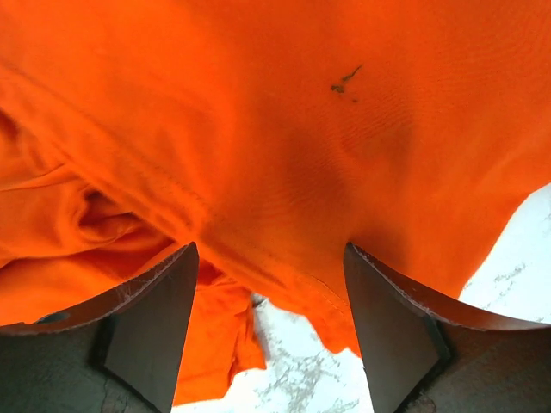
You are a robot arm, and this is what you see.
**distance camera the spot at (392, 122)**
Maybe 14.0 cm.

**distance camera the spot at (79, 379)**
Maybe 6.1 cm.

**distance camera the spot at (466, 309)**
Maybe 7.9 cm.

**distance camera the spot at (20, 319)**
Maybe 16.8 cm.

